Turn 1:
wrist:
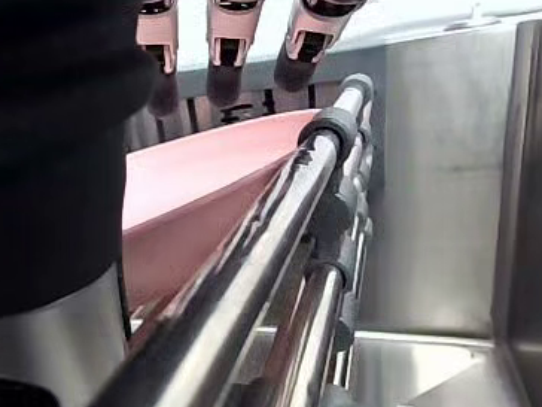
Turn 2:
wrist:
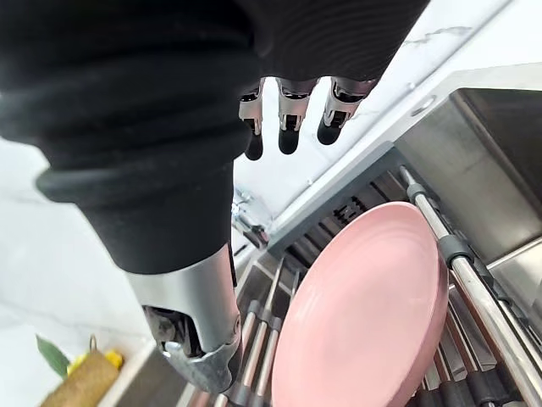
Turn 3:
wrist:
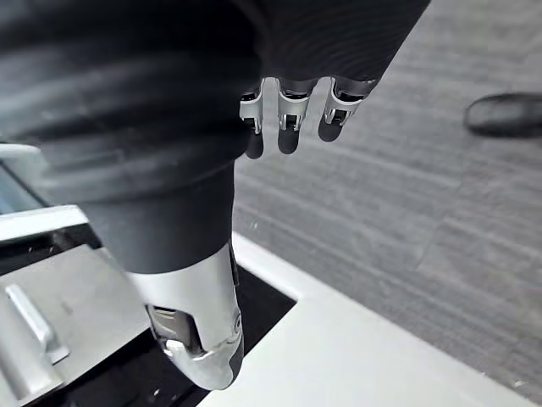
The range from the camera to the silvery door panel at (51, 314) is 0.41 m.
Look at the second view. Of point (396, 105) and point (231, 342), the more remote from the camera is point (396, 105).
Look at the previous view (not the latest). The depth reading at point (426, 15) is 0.39 m.
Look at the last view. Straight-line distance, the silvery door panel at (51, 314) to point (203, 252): 0.49 m.
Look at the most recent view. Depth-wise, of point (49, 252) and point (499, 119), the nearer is point (499, 119).
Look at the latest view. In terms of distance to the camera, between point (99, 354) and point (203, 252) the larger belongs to point (99, 354).
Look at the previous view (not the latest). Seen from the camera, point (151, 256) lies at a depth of 0.06 m.
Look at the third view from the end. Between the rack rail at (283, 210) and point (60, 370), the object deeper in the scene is the rack rail at (283, 210).
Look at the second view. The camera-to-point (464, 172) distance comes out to 0.26 m.
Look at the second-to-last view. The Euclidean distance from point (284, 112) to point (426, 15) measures 0.40 m.
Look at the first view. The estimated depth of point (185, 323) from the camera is 0.05 m.
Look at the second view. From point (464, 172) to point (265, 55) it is 0.29 m.
